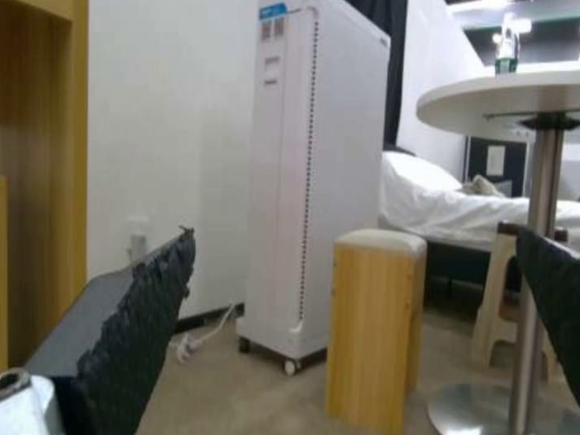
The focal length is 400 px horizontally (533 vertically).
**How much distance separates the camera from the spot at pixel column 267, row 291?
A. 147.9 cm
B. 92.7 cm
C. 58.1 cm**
A.

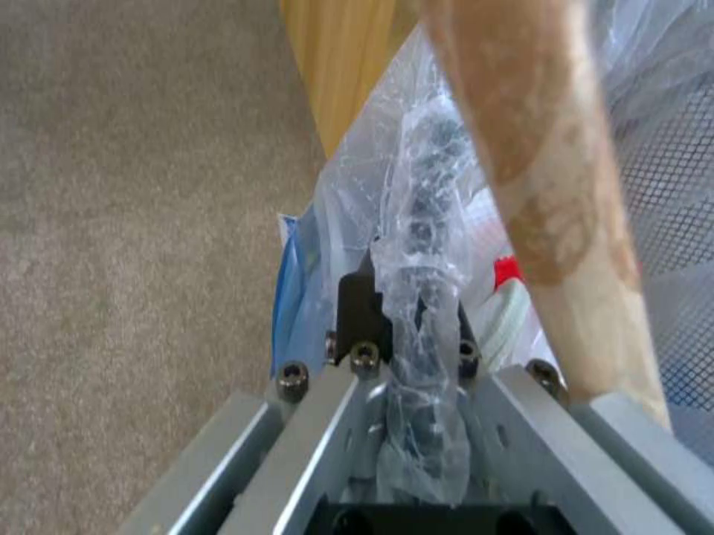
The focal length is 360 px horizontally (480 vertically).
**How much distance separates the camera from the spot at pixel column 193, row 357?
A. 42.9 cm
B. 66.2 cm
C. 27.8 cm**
A.

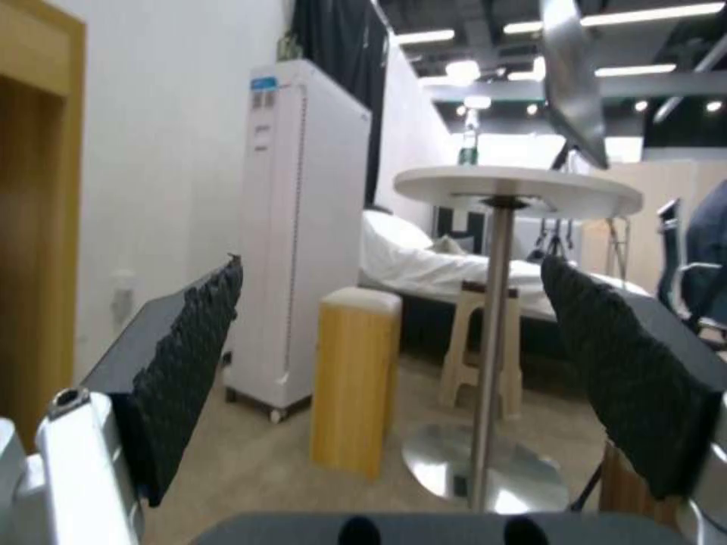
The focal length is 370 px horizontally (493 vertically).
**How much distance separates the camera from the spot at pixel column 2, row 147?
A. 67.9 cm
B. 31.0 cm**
A.

